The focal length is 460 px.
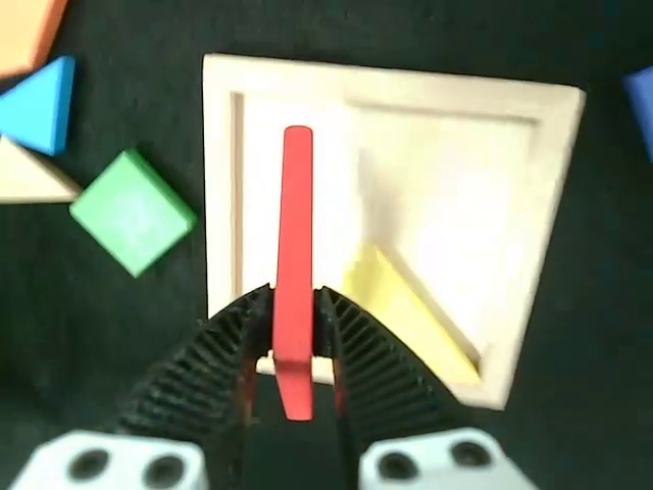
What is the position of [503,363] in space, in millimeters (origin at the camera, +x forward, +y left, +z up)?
(185, -73, -50)

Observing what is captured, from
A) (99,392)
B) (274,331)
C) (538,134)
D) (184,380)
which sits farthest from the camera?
(99,392)

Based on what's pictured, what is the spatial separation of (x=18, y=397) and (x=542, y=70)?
26.8cm

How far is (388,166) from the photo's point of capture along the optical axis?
6.45 inches

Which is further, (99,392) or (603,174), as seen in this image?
(99,392)

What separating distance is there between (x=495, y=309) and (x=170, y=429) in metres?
0.134

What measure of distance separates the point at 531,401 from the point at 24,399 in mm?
236

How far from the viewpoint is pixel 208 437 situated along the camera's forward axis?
8.0 centimetres

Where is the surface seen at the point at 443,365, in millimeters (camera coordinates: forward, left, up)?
(189, -50, -52)

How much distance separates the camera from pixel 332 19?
150 millimetres

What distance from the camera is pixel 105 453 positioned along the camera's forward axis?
75 millimetres

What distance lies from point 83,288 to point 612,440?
0.234m

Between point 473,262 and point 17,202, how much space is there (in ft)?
0.597

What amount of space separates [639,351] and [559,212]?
0.221 ft

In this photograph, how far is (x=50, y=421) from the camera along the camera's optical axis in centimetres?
23.3

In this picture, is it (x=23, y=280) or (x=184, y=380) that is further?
(x=23, y=280)

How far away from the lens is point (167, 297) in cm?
19.6

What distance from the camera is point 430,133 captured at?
15.8cm

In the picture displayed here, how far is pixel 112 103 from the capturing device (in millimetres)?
169

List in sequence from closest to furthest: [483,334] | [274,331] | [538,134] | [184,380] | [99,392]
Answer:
[184,380], [274,331], [538,134], [483,334], [99,392]

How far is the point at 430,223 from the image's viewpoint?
16.9cm

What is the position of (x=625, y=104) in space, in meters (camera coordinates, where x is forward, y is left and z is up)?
(0.148, -0.098, 0.043)

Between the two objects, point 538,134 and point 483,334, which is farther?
point 483,334
